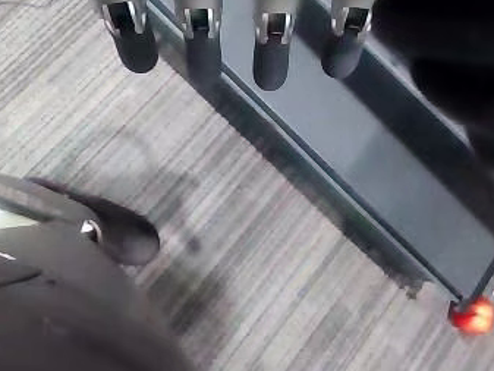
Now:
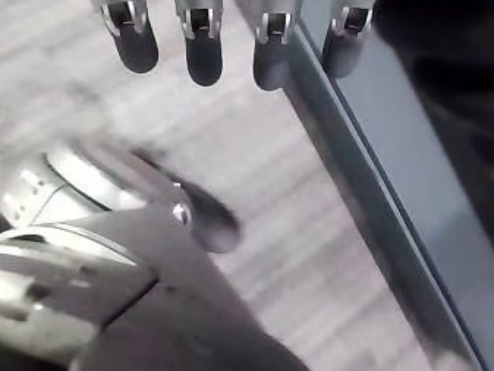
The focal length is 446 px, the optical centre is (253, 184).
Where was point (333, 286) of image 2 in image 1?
[288, 247]
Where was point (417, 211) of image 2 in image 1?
[334, 147]
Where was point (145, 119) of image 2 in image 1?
[42, 132]
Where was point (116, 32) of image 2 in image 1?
on the gripper
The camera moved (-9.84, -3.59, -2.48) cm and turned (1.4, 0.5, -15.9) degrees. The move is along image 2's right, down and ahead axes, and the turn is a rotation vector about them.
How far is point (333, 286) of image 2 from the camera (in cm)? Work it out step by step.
In image 1: (288, 247)
Lens distortion: small
With the camera's turn undone = (288, 247) rotated by (-1.4, -0.5, 15.9) degrees = (264, 265)
Disparity in x = 264 - 333 = -69 px
Pixels from centre = 264 - 253 = 11 px
Depth = (focal length × move right - pixels from centre × move ahead) / disparity = (446 × (-9.84) - 11 × (-2.48)) / (-69) = (-4388.64 - (-27.28)) / (-69) = -4361.36 / (-69) = 63.2 cm
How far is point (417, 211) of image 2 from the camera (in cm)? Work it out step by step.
In image 1: (334, 147)
Lens distortion: small
With the camera's turn undone = (334, 147) rotated by (-1.4, -0.5, 15.9) degrees = (335, 181)
Disparity in x = 335 - 417 = -82 px
Pixels from centre = 335 - 253 = 82 px
Depth = (focal length × move right - pixels from centre × move ahead) / disparity = (446 × (-9.84) - 82 × (-2.48)) / (-82) = (-4388.64 - (-203.36)) / (-82) = -4185.28 / (-82) = 51.0 cm
